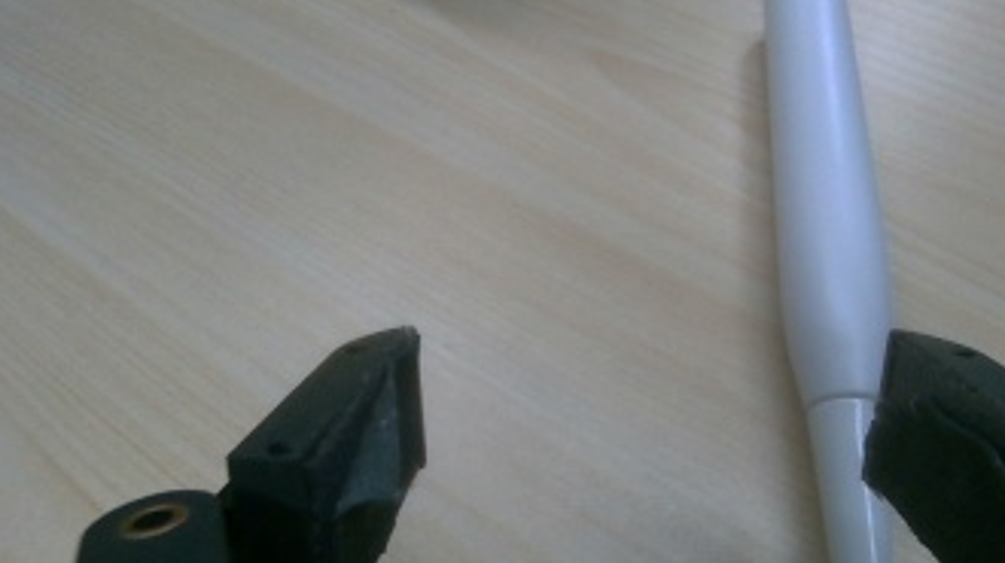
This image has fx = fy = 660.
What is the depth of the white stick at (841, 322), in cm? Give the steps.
Real size ≈ 2.5 cm
Opposite edges: (784, 326), (890, 320)
Apparent size = √((890 − 784)² + (326 − 320)²) = 106 px
Distance from the camera = focal length × real size ÷ apparent size = 660 × 2.5 ÷ 106 = 15.6 cm
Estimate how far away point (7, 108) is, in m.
0.197
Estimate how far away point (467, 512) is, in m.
0.143
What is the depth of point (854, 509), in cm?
13.2
